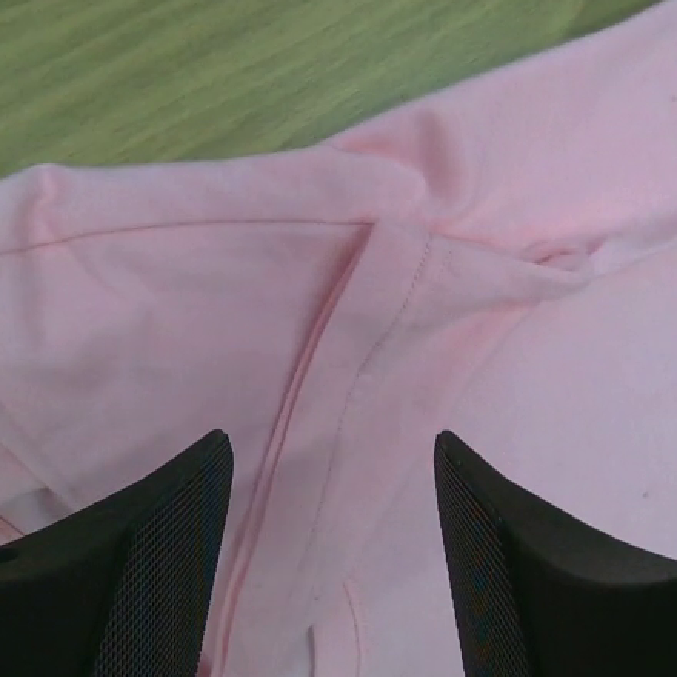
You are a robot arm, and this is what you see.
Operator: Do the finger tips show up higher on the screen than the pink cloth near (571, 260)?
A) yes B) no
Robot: B) no
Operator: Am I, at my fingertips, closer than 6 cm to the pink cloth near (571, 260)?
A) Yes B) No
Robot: B) No
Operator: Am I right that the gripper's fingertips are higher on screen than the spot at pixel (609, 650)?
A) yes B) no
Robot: A) yes
